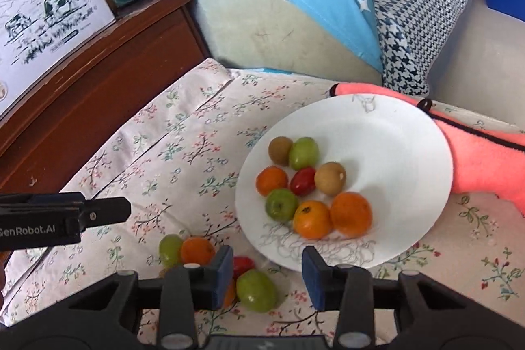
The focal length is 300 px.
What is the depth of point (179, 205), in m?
0.331
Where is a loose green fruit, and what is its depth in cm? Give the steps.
Location: (256, 290)
Opposite edges: (240, 302), (273, 281)
Apparent size = sqrt((273 - 240)^2 + (302 - 281)^2) = 39 px
Real size ≈ 2.9 cm
Distance = focal length * real size / apparent size = 300 * 2.9 / 39 = 22.3 cm
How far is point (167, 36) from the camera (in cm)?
46.2
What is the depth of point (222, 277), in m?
0.103
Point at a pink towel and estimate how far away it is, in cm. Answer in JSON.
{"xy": [513, 172], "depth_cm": 18.4}
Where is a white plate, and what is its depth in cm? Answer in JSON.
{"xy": [391, 152], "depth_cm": 27.0}
